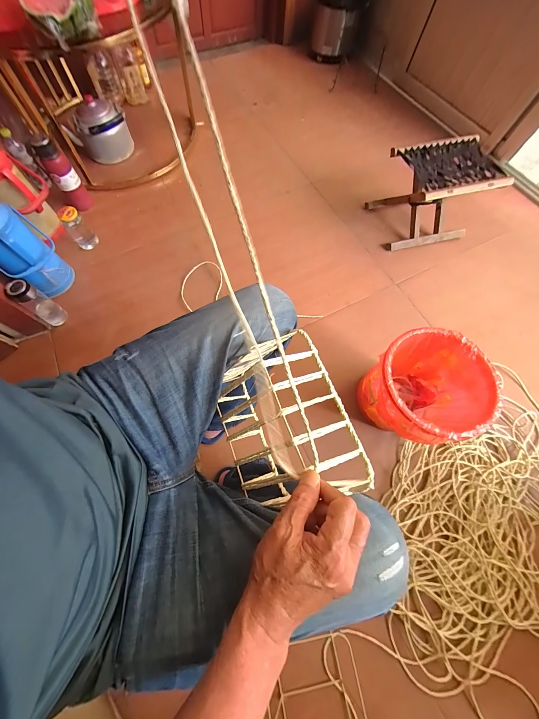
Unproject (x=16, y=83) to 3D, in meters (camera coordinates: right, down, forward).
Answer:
(-0.765, -0.833, 0.674)

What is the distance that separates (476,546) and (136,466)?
0.845 meters

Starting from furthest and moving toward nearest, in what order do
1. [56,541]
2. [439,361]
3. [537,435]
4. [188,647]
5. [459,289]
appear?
[459,289] > [537,435] > [439,361] > [188,647] > [56,541]

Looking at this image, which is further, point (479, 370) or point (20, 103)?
point (20, 103)

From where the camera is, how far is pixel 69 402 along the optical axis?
1.161 ft

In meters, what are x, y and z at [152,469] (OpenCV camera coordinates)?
(-0.154, 0.138, 0.349)

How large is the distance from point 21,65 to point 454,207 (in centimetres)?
153.1

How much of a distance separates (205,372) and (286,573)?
253mm

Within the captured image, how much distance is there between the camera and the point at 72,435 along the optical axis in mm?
298

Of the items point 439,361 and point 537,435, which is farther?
point 537,435

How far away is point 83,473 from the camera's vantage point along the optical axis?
0.270m

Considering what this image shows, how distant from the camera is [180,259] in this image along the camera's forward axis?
3.225 ft

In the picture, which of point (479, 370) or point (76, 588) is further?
point (479, 370)

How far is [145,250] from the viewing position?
3.217 ft

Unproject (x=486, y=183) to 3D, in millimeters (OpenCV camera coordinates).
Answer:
(685, -570, 858)

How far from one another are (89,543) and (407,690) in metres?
0.824

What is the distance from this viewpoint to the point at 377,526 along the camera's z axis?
1.143 ft

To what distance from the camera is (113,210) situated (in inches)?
39.50

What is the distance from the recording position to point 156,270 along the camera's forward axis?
38.16 inches

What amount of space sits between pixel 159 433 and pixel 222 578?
0.186 metres

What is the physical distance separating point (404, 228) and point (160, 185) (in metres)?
1.052

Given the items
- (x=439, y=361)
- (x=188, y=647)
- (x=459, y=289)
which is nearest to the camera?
(x=188, y=647)

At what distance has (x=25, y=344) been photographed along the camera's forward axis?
83.3 centimetres
